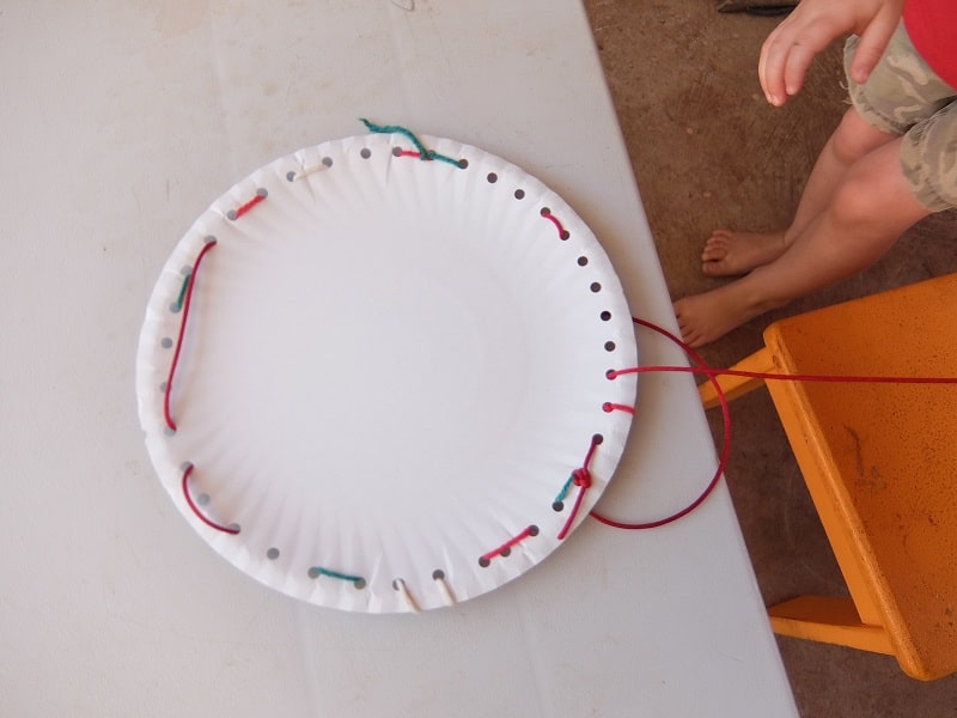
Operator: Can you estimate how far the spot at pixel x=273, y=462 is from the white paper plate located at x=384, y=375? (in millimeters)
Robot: 64
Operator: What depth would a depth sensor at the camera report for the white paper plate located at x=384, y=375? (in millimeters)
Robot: 439
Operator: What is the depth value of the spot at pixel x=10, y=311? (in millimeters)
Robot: 448
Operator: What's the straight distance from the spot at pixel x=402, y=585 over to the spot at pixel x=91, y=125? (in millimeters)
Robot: 267
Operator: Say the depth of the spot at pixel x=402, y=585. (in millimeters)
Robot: 415
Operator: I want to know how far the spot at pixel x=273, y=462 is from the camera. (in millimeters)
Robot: 429
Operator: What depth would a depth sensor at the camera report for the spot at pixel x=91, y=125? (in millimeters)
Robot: 463
